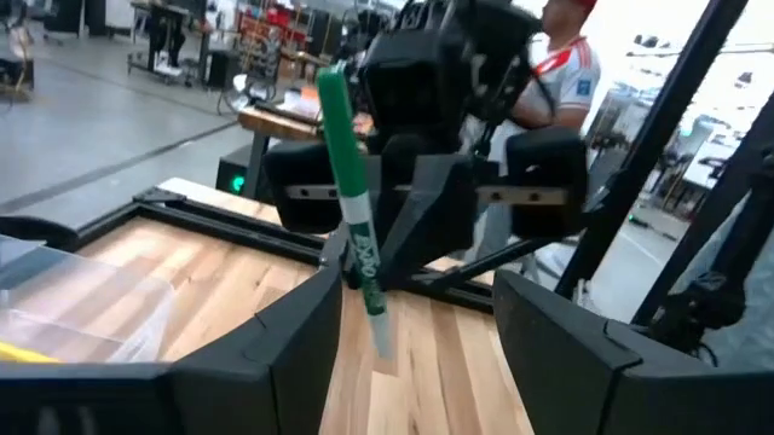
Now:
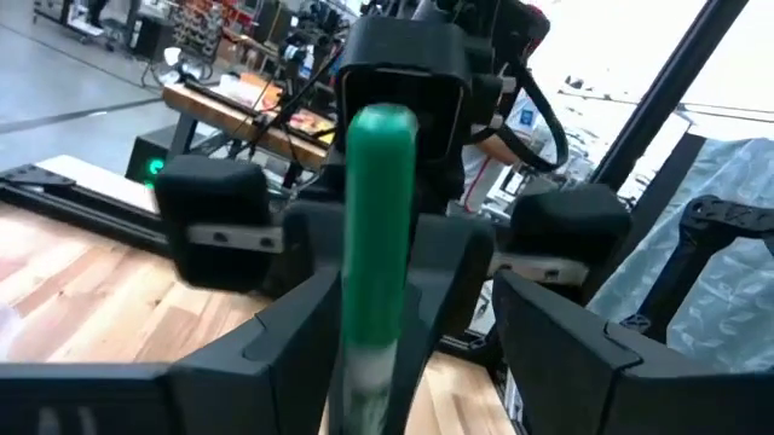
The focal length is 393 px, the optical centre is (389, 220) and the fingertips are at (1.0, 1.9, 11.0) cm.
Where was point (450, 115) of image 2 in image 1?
[435, 89]
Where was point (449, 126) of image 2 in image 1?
[436, 96]
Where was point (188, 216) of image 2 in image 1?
[283, 181]
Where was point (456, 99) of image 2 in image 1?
[436, 77]
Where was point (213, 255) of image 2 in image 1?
[302, 206]
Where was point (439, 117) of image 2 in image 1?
[432, 92]
